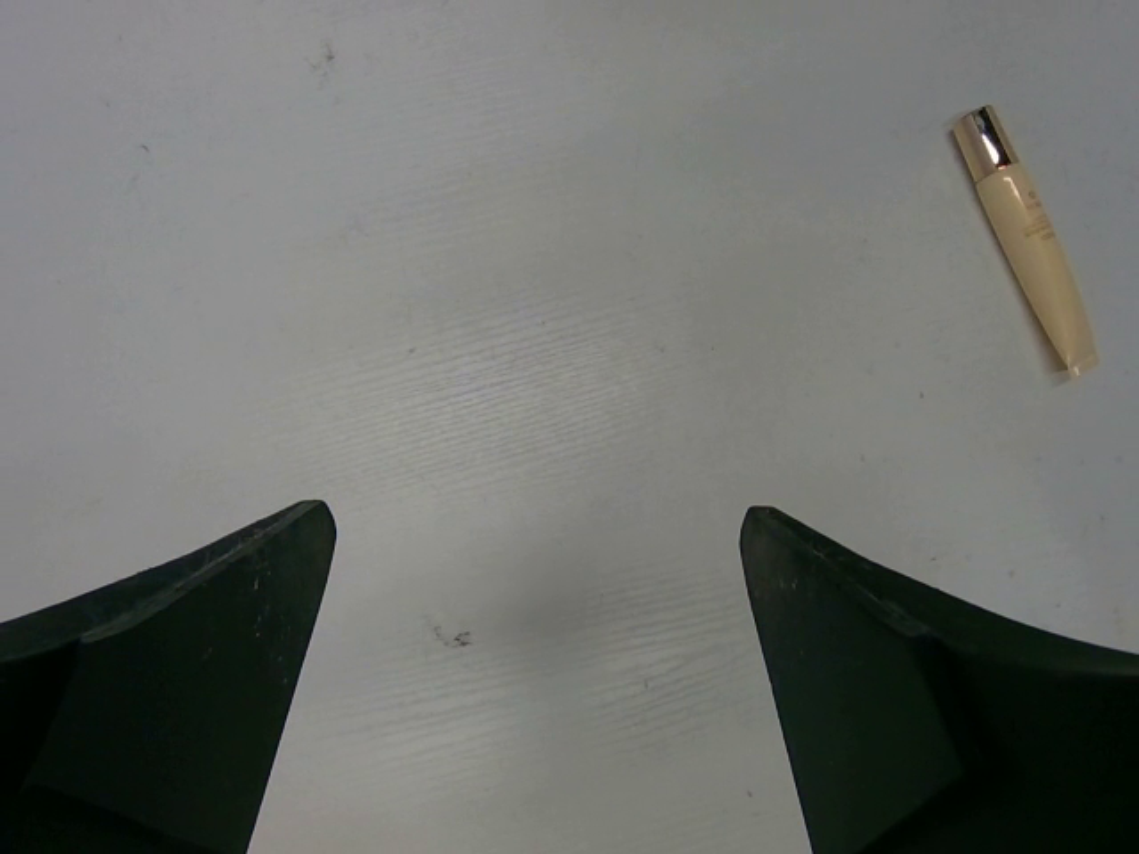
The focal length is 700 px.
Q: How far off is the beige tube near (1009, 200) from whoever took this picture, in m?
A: Approx. 0.299 meters.
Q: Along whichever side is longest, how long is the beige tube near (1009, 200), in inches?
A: Approx. 4.9 inches.
